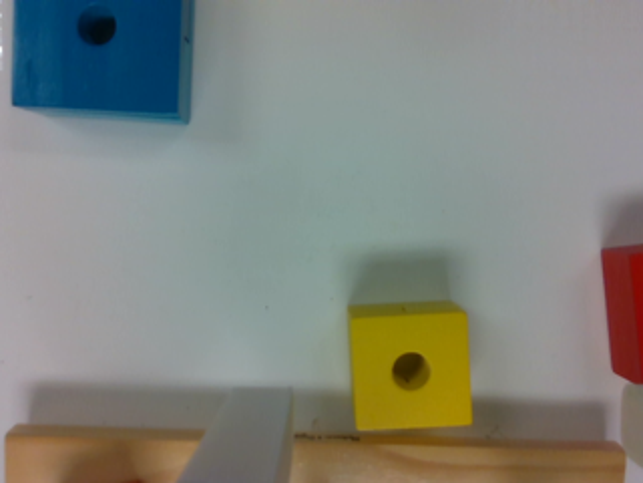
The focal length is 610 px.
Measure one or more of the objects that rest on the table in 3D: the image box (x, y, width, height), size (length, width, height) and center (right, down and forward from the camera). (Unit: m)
yellow cube: [350, 302, 122, 129], [0.051, 0.051, 0.031], [0.038, 0.054, 0.280] m

